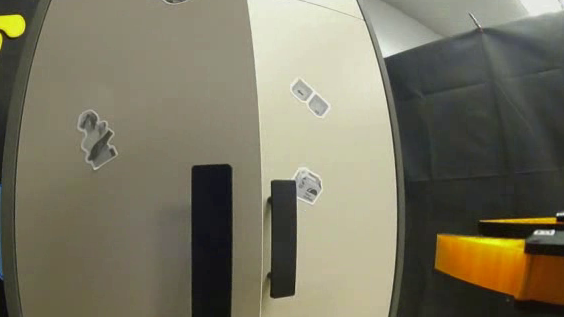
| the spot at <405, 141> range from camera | 120.9 centimetres. |
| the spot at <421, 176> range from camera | 114.0 centimetres. |
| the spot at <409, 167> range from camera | 118.5 centimetres. |
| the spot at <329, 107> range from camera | 44.1 centimetres. |
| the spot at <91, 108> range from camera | 22.7 centimetres. |
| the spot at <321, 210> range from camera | 39.6 centimetres. |
